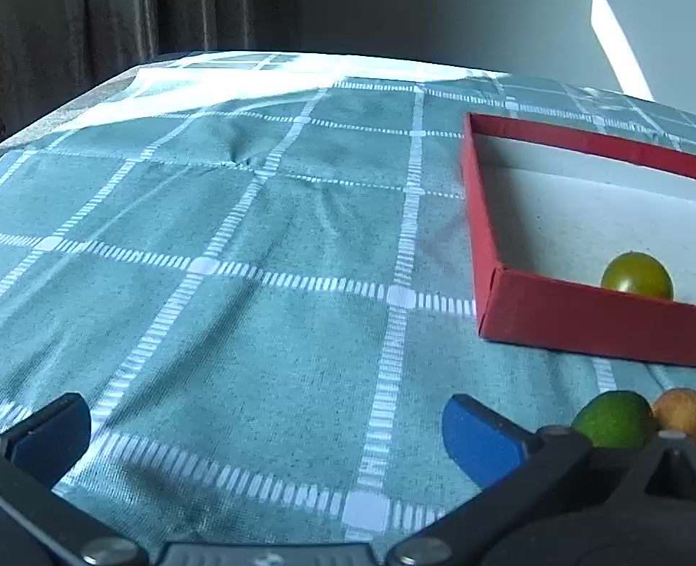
(1) Where in the image do you see a green fruit, and how far from the camera (in cm)? Write "not visible" for anything that's not in the picture.
Solution: column 612, row 419, 14.6 cm
